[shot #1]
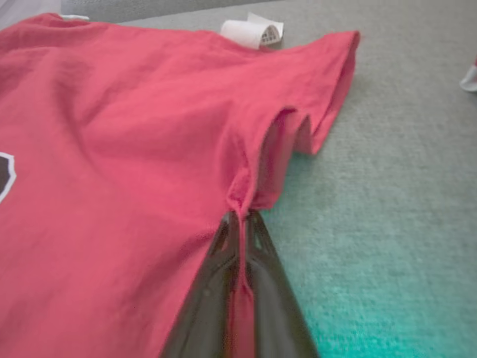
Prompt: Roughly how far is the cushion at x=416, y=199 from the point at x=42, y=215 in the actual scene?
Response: 16 cm

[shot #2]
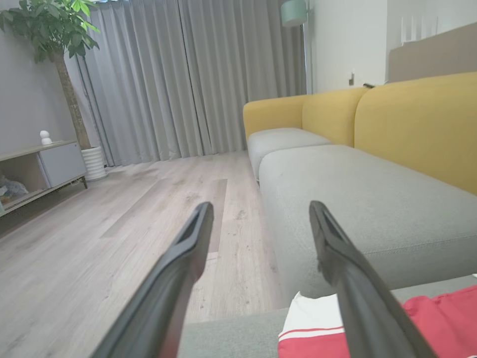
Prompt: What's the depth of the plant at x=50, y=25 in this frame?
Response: 233 cm

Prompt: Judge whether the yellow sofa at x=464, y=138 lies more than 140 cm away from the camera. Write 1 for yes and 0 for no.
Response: 0

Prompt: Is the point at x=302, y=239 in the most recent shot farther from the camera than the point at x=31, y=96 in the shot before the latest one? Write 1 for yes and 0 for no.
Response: 1

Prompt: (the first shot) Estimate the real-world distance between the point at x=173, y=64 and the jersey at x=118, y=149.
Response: 7 cm

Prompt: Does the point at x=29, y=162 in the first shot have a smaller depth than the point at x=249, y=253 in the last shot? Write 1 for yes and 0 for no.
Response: 1

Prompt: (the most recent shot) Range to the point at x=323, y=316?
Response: 31 cm

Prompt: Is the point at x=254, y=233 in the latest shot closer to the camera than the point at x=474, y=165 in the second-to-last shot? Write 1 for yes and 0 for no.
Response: 0

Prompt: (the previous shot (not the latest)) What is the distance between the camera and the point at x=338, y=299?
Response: 8 cm

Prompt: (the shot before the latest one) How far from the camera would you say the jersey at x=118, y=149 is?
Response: 12 cm

